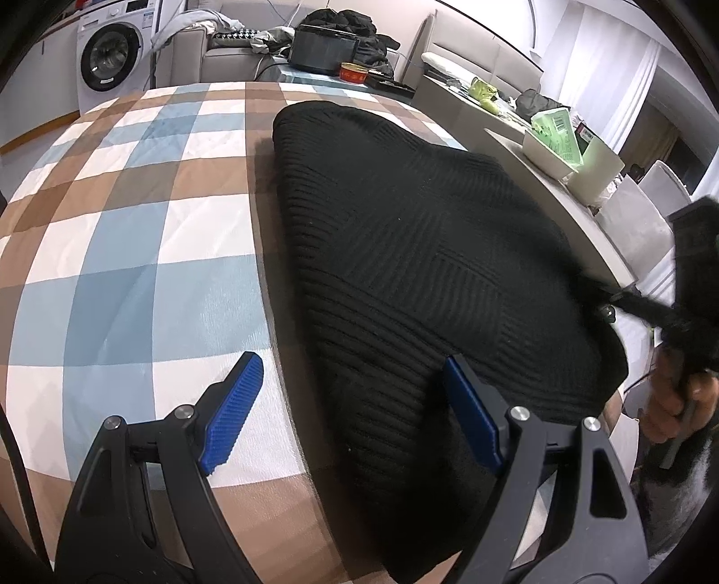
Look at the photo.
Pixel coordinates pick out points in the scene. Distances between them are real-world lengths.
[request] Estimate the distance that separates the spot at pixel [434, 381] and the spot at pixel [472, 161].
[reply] Roughly 0.300 m.
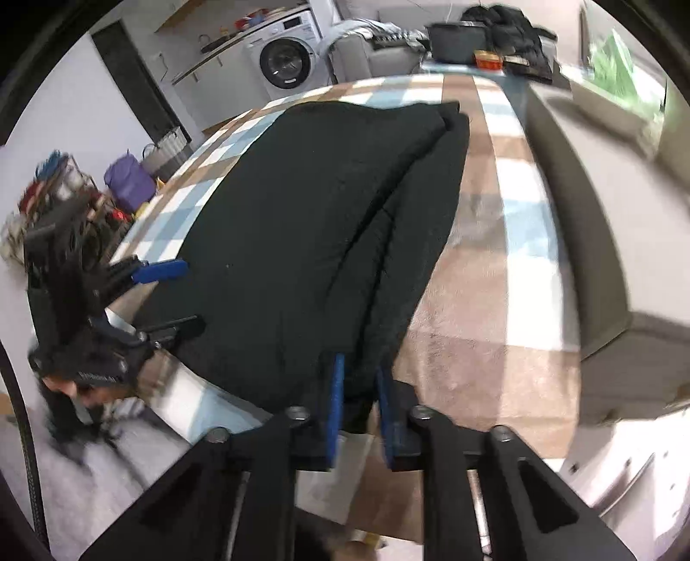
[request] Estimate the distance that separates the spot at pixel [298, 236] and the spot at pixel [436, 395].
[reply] Roughly 0.146 m.
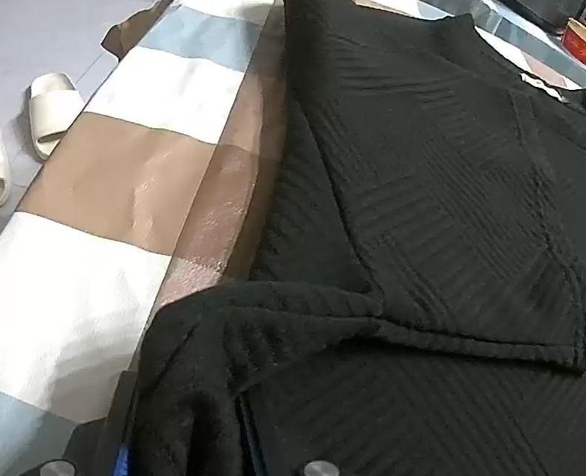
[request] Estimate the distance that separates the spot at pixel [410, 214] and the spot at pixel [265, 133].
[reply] Roughly 0.089 m.
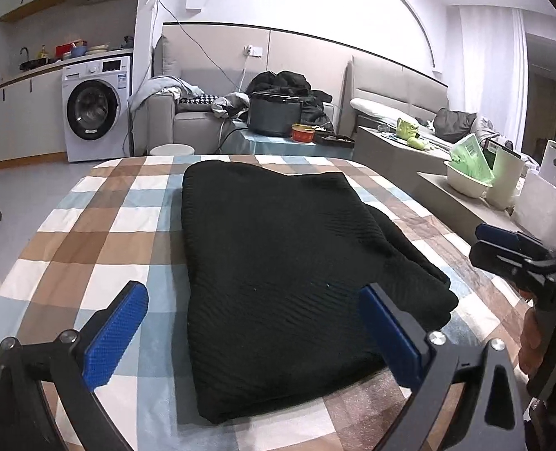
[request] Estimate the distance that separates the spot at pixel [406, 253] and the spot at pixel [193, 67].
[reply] Roughly 2.791 m.
